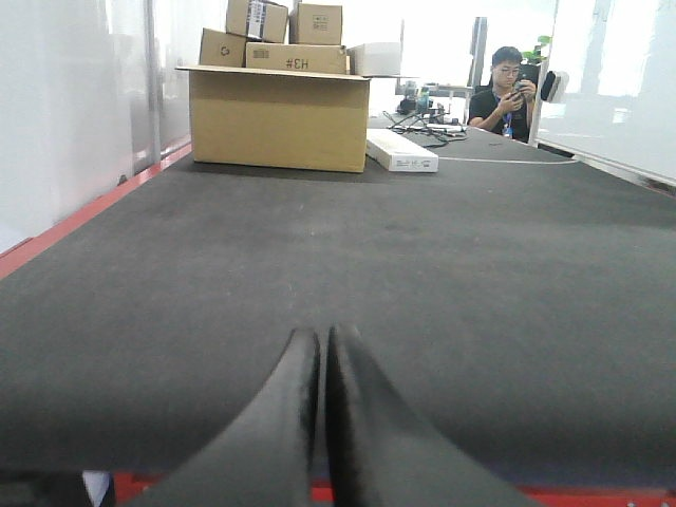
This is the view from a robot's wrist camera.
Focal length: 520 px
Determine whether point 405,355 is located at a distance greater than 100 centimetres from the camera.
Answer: No.
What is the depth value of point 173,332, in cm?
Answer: Approximately 53.1 centimetres.
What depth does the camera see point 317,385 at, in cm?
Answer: Approximately 9.6 centimetres.
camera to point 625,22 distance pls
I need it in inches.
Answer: Approximately 63.3 inches.
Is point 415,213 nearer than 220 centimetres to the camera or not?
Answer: Yes.
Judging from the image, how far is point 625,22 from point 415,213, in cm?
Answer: Approximately 112.6 centimetres.
